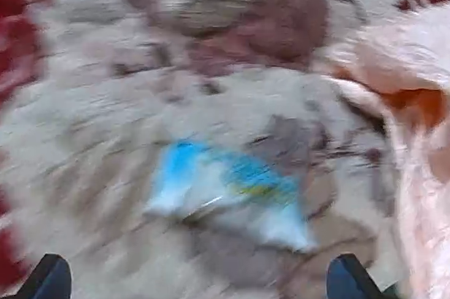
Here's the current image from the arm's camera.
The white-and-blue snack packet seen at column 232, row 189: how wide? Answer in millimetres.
about 40 millimetres
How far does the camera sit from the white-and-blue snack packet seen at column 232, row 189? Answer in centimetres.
about 17.9 centimetres
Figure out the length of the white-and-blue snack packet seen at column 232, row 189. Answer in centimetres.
about 7.5 centimetres
